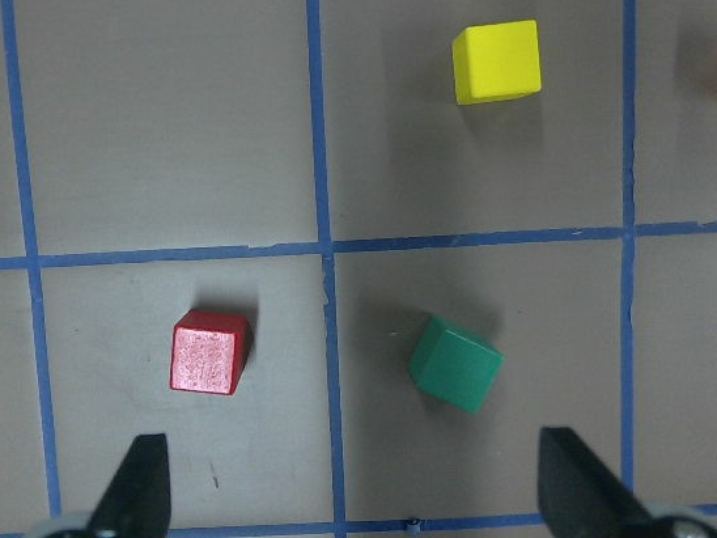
<question>To help a person at the camera spot the red block located at <209, 340>, should I tell them it's left or right of the yellow cube located at <495, 56>?</question>
<answer>Left.</answer>
<question>Going by the picture, should the yellow cube located at <495, 56> be shifted right or left to make it less off-centre?</question>
<answer>Left.</answer>
<question>Is it untrue that the red block located at <209, 340> is not left of the green cube located at <453, 364>?</question>
<answer>Yes.</answer>
<question>Ranked by vertical place in the image, with rank 1 nearest the top edge, which of the yellow cube located at <495, 56> or the red block located at <209, 340> has the lower-numbered rank?</question>
<answer>The yellow cube.</answer>
